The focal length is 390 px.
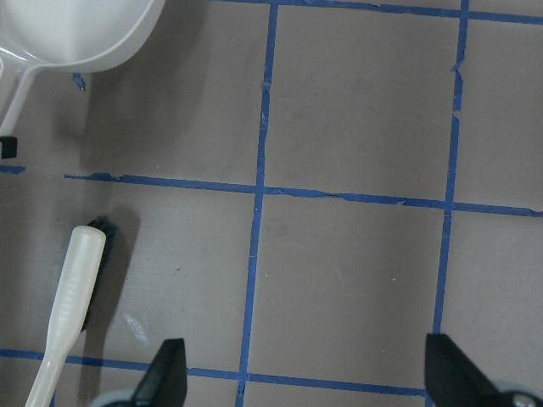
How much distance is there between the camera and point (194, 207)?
499 mm

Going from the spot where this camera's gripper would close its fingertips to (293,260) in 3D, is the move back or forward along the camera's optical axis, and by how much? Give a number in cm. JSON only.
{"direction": "forward", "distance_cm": 33.6}

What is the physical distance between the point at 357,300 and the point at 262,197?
17.6 centimetres

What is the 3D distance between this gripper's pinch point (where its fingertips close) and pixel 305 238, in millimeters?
337

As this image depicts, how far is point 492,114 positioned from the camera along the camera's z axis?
486mm

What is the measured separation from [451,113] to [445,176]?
0.259 ft

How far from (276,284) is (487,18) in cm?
42.1

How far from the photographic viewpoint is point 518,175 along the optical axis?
0.487 m

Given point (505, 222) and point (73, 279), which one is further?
point (505, 222)

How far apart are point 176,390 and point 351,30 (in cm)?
47.1

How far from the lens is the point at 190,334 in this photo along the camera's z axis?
19.74 inches

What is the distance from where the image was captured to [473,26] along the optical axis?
19.07 inches

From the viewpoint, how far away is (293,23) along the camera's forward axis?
0.490m

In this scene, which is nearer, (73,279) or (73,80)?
(73,279)

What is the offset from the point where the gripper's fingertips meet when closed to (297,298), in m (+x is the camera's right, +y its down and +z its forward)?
(0.019, 0.062, 0.337)

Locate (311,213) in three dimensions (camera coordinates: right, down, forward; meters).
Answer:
(0.048, 0.012, 0.495)

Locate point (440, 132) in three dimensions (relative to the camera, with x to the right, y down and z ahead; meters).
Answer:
(0.207, -0.088, 0.488)

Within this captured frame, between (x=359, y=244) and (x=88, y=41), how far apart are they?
0.404m

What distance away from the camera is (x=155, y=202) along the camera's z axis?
500mm

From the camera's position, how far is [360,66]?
1.605ft

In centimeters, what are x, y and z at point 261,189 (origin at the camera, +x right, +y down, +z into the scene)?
(-1.5, -1.8, 49.6)

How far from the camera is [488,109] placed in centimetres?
48.6

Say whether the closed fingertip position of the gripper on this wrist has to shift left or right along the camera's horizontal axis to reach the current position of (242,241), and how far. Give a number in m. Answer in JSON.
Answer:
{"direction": "left", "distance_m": 0.051}

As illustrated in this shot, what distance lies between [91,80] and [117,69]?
0.037 metres
